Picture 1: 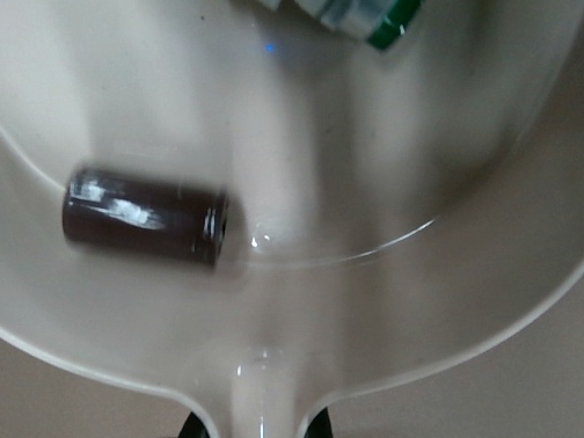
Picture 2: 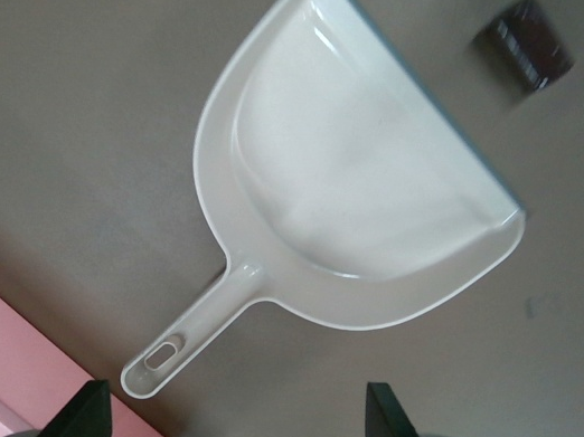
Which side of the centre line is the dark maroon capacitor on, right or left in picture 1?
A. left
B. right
A. left

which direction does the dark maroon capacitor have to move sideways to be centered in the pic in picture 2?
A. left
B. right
A. left

